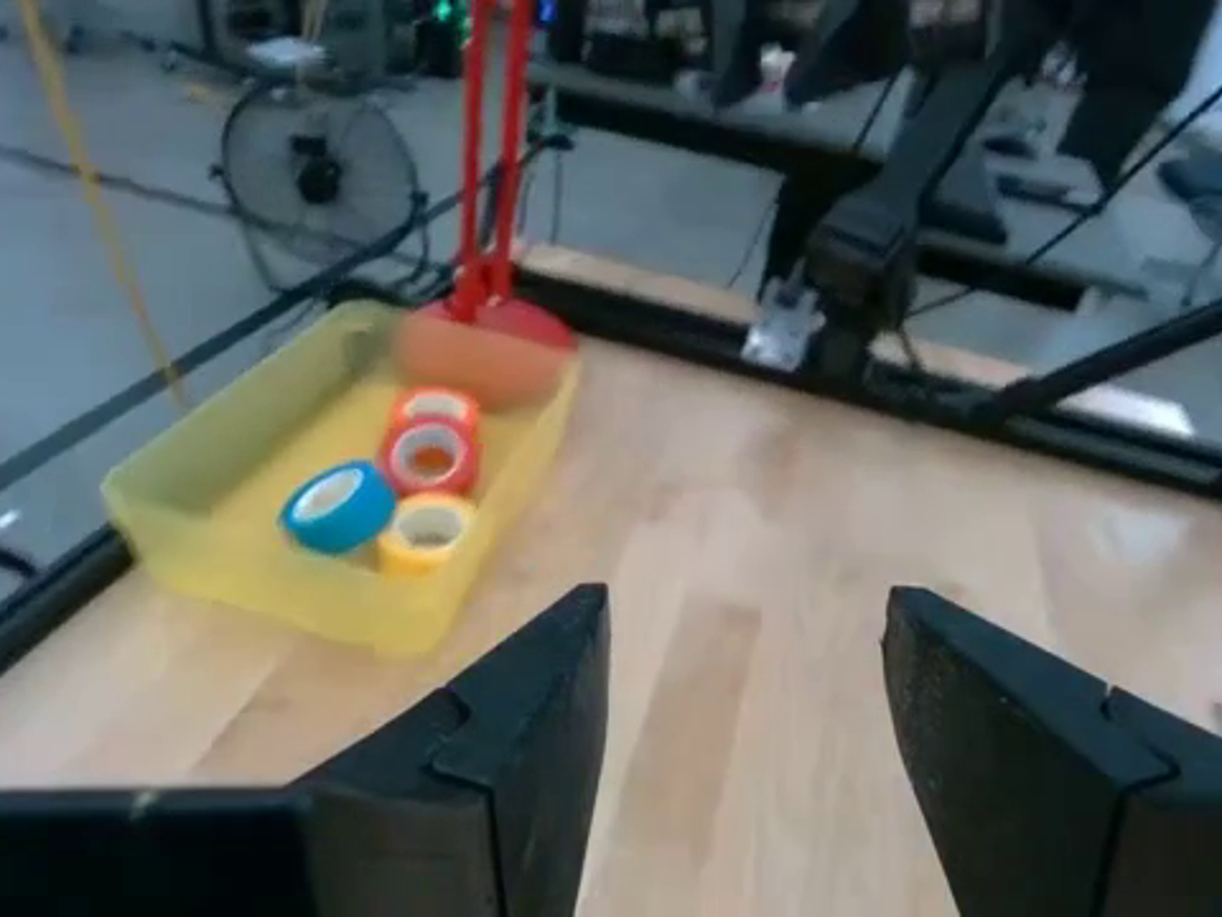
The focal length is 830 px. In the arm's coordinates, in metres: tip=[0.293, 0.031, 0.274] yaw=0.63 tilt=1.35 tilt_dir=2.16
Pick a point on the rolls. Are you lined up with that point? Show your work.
Rolls: at (372, 513)
Where the gripper would land if lowered straight down: below the picture
Gap right in the picture ≈ -0.143 m
Gap up in the picture ≈ 0.301 m
Picture right, in the arm's axes = (cos(yaw), sin(yaw)) = (cos(0.63), sin(0.63)) = (0.808, 0.589)
Picture up, in the arm's axes = (-sin(yaw), cos(yaw)) = (-0.589, 0.808)
Move = gap right × picture right + gap up × picture up = -0.143 × (0.808, 0.589) + 0.301 × (-0.589, 0.808) = (-0.293, 0.159) m
New position = tip + move = (0.293, 0.031) + (-0.293, 0.159) = (0.000, 0.190) m
Length of the move = √((-0.293)² + 0.159²) = 0.333 m
Lined up (within 0.02 m)? 0.333 ≥ 0.02, so no
